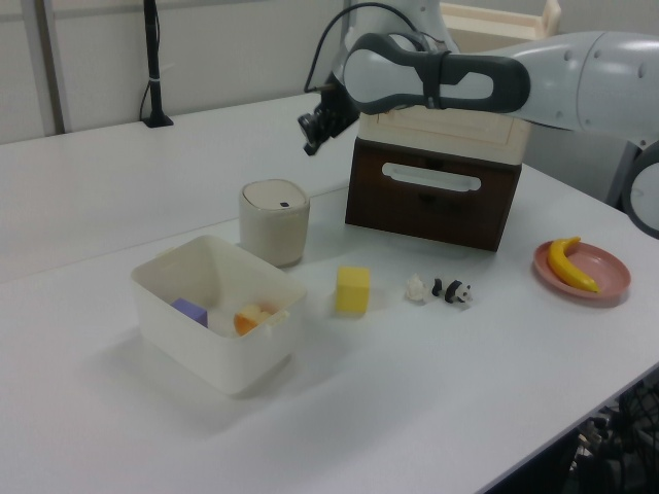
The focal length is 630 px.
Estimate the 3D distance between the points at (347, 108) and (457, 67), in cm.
29.0
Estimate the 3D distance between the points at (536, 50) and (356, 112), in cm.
36.2
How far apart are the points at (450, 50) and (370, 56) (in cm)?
13.2
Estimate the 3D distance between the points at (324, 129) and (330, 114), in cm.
3.4
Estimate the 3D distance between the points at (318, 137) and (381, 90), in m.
0.288
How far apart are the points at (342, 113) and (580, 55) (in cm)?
41.0
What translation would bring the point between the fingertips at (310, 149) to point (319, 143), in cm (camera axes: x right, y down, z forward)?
1.7, -0.6, -2.8
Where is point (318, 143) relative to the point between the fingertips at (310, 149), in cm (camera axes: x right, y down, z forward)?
1.5, -0.6, -3.0
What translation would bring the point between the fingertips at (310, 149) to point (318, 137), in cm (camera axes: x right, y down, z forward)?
1.5, -1.3, -5.0
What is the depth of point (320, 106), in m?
1.007
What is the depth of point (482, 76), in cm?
70.9
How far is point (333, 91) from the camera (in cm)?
97.8
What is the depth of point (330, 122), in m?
1.031
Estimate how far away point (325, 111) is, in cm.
100.5
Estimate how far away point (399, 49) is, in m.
0.781
